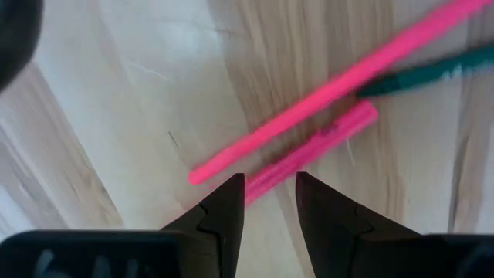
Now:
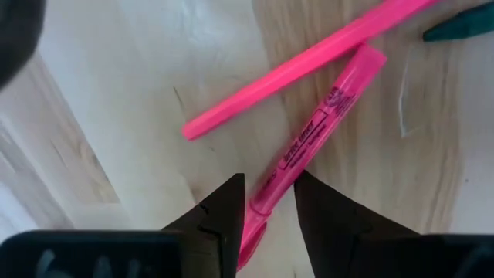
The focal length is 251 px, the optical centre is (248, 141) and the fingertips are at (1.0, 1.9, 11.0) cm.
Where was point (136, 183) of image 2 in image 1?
[138, 208]
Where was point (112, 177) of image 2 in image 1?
[117, 204]
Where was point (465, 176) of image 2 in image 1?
[407, 197]
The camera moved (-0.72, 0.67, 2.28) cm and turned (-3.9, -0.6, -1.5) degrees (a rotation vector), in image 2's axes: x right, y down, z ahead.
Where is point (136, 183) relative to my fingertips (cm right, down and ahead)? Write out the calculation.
In image 1: (138, 208)
Lens distortion: small
Without the rotation = (138, 208) rotated by (3.9, 0.6, 1.5) degrees = (141, 187)
Parallax in x = 141 − 136 = 5 px, too small to triangulate
Depth ≈ 12.5 cm
Right of the camera = (x − centre x) × depth ÷ focal length = (136 − 248) × 12.5 ÷ 251 = -5.6 cm
Down from the camera = (y − centre y) × depth ÷ focal length = (183 − 141) × 12.5 ÷ 251 = 2.1 cm
From the fingertips = (right, down, depth) − fingertips = (-5.6, 2.1, 12.5) − (1.0, 1.9, 11.0) = (-6.6, 0.2, 1.5) cm
Would the fingertips close on that exact spot? no
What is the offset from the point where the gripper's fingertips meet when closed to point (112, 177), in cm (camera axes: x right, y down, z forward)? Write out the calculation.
In image 1: (117, 204)
Lens distortion: small
Without the rotation = (117, 204) rotated by (3.9, 0.6, 1.5) degrees = (121, 183)
Parallax in x = 121 − 112 = 9 px, too small to triangulate
Depth ≈ 12.7 cm
Right of the camera = (x − centre x) × depth ÷ focal length = (112 − 248) × 12.7 ÷ 251 = -6.9 cm
Down from the camera = (y − centre y) × depth ÷ focal length = (177 − 141) × 12.7 ÷ 251 = 1.8 cm
From the fingertips = (right, down, depth) − fingertips = (-6.9, 1.8, 12.7) − (1.0, 1.9, 11.0) = (-7.9, -0.1, 1.7) cm
Would the fingertips close on that exact spot? no
